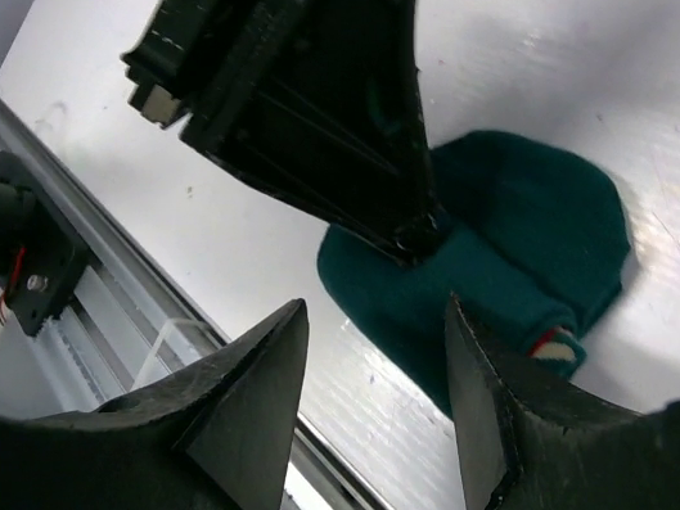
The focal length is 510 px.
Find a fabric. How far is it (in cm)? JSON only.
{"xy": [531, 256], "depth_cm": 16.3}
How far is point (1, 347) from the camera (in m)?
0.35
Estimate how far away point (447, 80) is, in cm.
21.2
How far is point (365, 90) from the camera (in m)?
0.14
